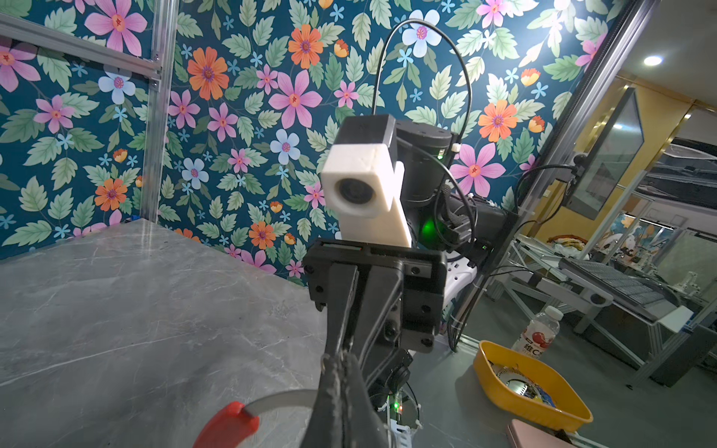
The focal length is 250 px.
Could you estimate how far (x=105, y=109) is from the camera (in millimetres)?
595

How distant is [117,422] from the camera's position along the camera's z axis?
33.9 cm

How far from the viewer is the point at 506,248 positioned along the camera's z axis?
0.478m

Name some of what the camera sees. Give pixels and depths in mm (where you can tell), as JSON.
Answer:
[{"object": "yellow tray", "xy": [504, 387], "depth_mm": 565}, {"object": "grey band", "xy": [286, 400]}, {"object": "bottle", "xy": [537, 333], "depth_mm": 731}]

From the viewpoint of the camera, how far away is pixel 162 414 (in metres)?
0.365

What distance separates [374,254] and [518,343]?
0.834m

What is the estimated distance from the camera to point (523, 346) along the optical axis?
0.743m

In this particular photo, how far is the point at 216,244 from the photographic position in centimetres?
82.4

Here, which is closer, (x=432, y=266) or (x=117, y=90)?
(x=432, y=266)

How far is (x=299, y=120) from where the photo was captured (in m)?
0.675

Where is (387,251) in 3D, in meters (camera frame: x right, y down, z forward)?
(0.031, 0.017, 0.181)

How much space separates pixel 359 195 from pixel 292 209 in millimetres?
643

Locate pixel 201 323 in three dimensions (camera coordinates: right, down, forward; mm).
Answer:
(-293, 187, 516)

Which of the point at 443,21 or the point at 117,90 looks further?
the point at 117,90

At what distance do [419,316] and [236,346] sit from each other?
1.466ft

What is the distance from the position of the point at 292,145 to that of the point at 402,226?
0.596 metres

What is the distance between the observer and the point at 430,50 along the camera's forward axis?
579 millimetres

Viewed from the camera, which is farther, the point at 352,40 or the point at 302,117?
the point at 302,117
